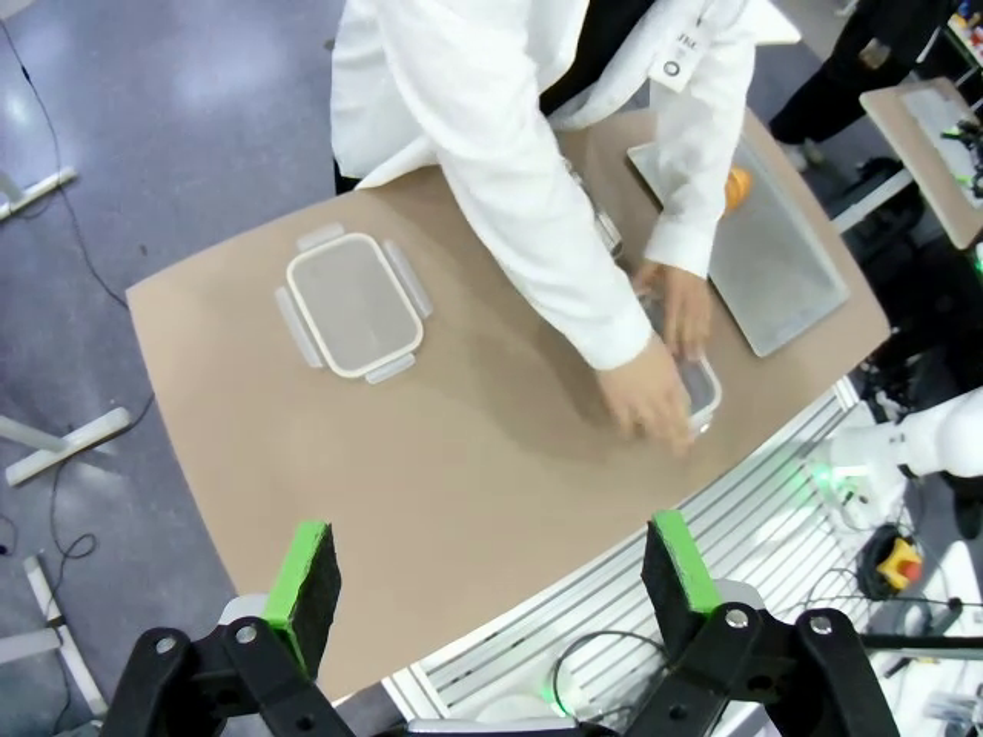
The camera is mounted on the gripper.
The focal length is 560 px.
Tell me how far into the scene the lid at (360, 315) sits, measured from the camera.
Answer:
~69.8 cm
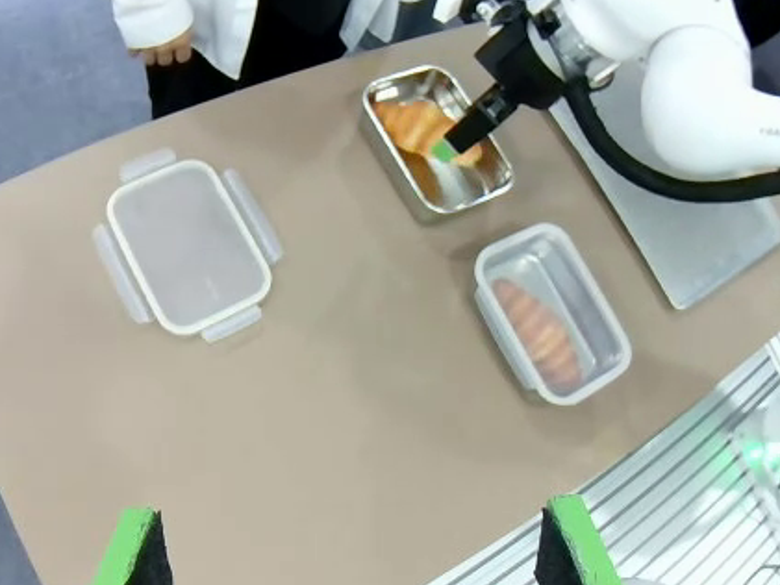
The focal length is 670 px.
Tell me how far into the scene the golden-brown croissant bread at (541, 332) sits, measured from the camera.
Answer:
~72.7 cm
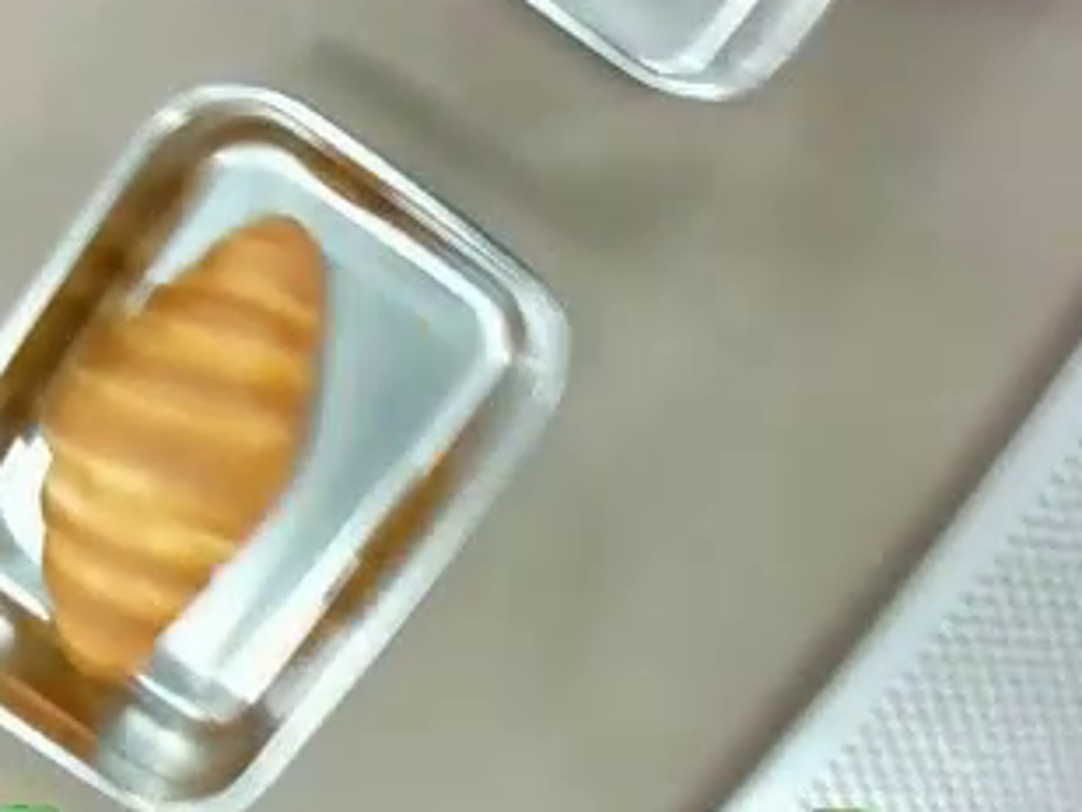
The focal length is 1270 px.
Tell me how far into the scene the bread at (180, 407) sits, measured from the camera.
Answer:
~33.6 cm
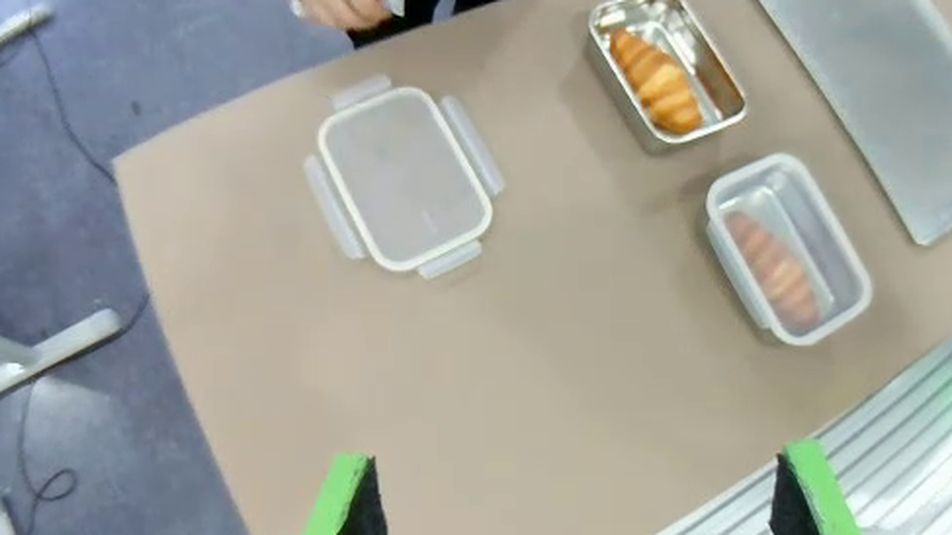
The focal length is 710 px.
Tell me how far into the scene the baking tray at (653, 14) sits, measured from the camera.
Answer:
~80.7 cm
